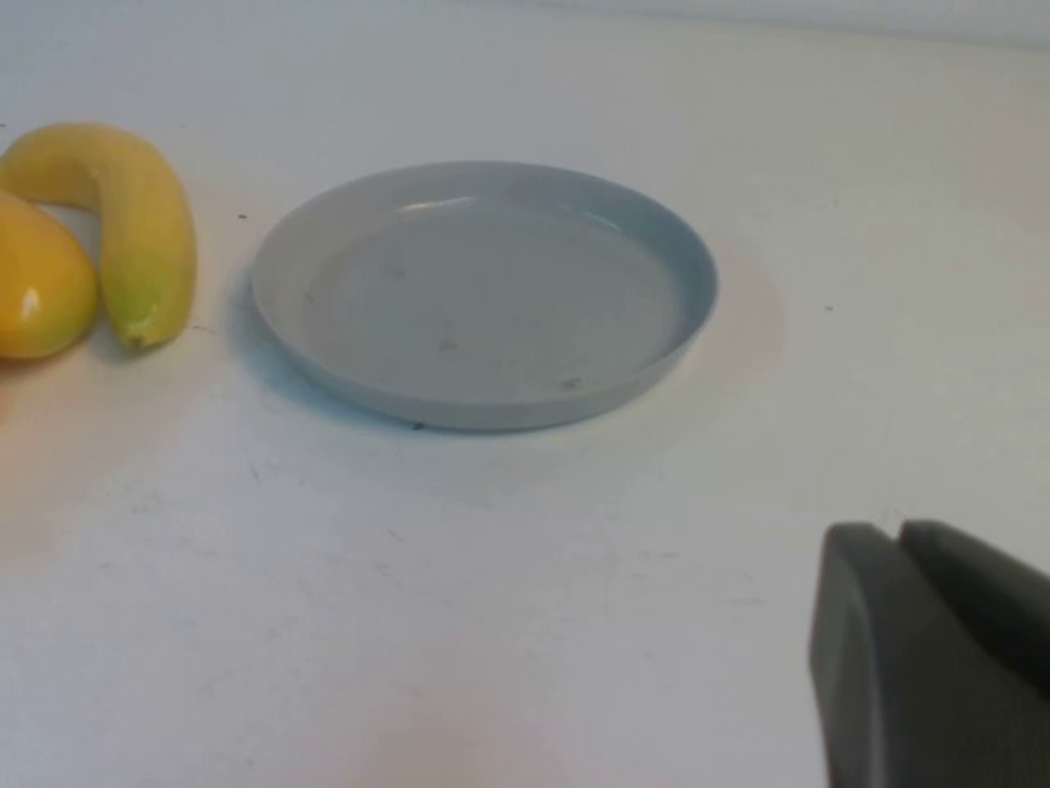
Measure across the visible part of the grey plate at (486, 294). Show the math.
Real span ~ 18.7 cm
Opposite edges: (255, 296), (714, 296)
Apparent span = 714 - 255 = 459 px
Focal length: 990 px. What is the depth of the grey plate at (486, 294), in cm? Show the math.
Depth = focal length * real span / apparent span = 990 * 18.7 / 459 = 40.3 cm
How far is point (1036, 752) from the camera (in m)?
0.072
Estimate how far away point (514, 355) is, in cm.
39.6
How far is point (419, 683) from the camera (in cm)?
27.8
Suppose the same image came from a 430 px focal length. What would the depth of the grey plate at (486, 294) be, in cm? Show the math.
Depth = focal length * real span / apparent span = 430 * 18.7 / 459 = 17.5 cm
